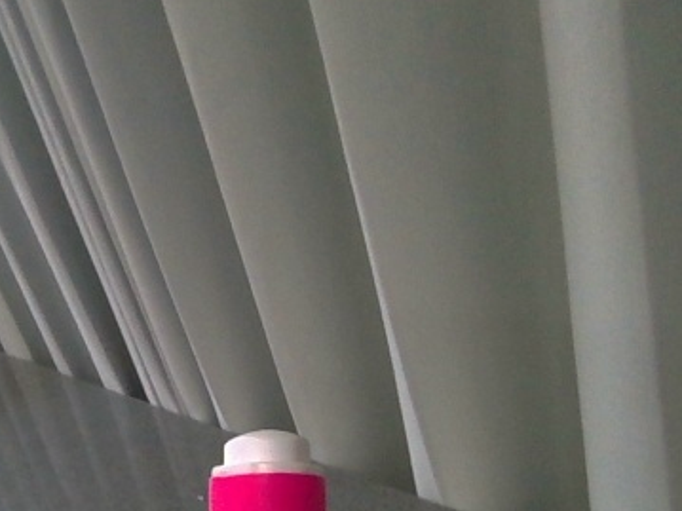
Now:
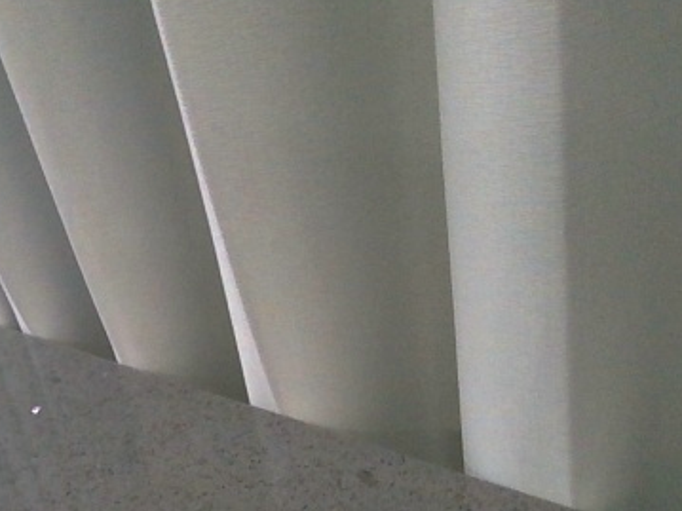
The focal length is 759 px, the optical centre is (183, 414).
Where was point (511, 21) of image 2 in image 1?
[611, 276]
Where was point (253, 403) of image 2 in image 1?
[421, 495]
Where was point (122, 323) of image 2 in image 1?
[314, 429]
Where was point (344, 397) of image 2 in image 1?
[497, 494]
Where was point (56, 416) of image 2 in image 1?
hidden
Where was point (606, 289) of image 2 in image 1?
out of view
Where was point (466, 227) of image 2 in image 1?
[587, 387]
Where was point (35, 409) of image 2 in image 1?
hidden
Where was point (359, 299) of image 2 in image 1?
[509, 423]
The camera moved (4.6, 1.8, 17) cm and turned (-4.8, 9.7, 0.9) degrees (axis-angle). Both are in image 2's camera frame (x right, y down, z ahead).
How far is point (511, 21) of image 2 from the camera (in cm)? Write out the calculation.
Match in image 1: (611, 276)
Lens distortion: small
Without the rotation = (611, 276) rotated by (4.8, -9.7, -0.9) degrees = (459, 217)
Disparity in y = 217 - 21 = 196 px
Pixels from centre = 217 - 414 = -197 px
Depth = (focal length · move down - pixels from centre · move ahead) / disparity = (759 · 1.8 - (-197) · 17) / 196 = (1366.2 - (-3349)) / 196 = 4715.2 / 196 = 24.1 cm
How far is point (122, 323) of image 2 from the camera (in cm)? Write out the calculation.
Match in image 1: (314, 429)
Lens distortion: small
Without the rotation = (314, 429) rotated by (4.8, -9.7, -0.9) degrees = (184, 364)
Disparity in x = 184 - 122 = 62 px
Pixels from centre = 184 - 183 = 1 px
Depth = (focal length · move right - pixels from centre · move ahead) / disparity = (759 · 4.6 - 1 · 17) / 62 = (3491.4 - 17) / 62 = 3474.4 / 62 = 56.0 cm
